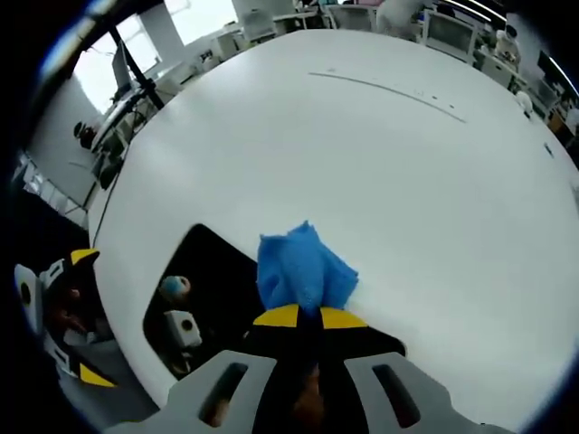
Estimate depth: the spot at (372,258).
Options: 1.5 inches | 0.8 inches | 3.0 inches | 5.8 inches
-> 5.8 inches
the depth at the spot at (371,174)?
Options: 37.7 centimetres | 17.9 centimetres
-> 17.9 centimetres
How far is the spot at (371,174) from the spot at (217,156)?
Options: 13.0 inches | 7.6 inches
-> 7.6 inches
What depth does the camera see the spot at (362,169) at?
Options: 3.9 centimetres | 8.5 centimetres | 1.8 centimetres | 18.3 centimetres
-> 18.3 centimetres
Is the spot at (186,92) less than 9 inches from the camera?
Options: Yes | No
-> No
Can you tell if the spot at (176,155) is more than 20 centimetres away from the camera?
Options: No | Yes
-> Yes
